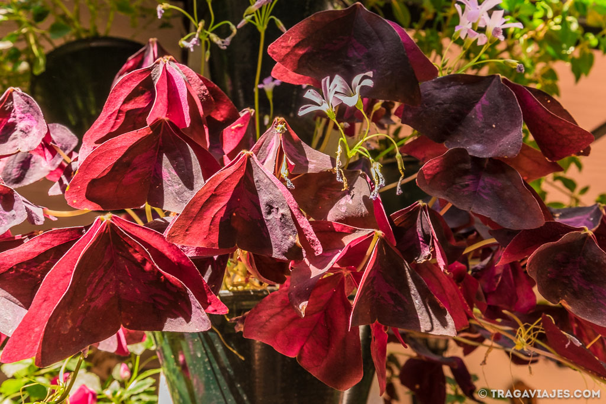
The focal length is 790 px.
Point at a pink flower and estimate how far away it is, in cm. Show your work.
Location: (497, 24)
Endpoints: (479, 23), (523, 25)
Size in pixels = √((523 − 479)² + (25 − 23)²) = 44 px
True size ≈ 1.7 cm
Distance = focal length × true size / size in pixels = 790 × 1.7 / 44 = 30.5 cm
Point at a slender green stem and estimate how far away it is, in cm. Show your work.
Location: (258, 78)
Endpoints: (257, 137), (261, 23)
Size in pixels = √((261 − 257)² + (137 − 23)²) = 114 px
True size ≈ 4.9 cm
Distance = focal length × true size / size in pixels = 790 × 4.9 / 114 = 34.0 cm
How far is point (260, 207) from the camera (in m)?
0.253
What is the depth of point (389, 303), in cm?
25.9
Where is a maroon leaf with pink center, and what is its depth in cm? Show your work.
Location: (244, 213)
Endpoints: (184, 207), (308, 222)
Size in pixels = √((308 − 184)² + (222 − 207)²) = 125 px
True size ≈ 3.9 cm
Distance = focal length × true size / size in pixels = 790 × 3.9 / 125 = 24.6 cm
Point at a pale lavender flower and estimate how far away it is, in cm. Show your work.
Location: (327, 98)
Endpoints: (299, 116), (344, 80)
Size in pixels = √((344 − 299)² + (116 − 80)²) = 58 px
True size ≈ 2.0 cm
Distance = focal length × true size / size in pixels = 790 × 2.0 / 58 = 27.2 cm
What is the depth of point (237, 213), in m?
0.253
